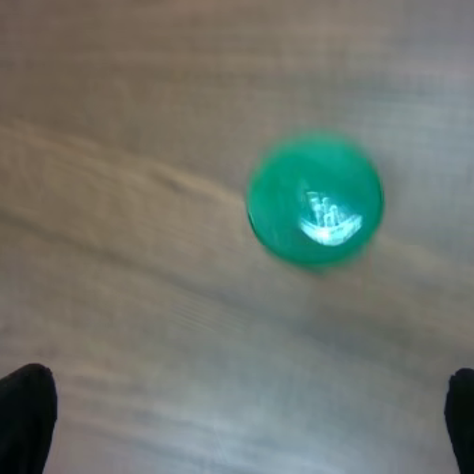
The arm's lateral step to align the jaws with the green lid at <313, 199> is 2.7 centimetres right.
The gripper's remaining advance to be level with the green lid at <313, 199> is 12.2 centimetres.
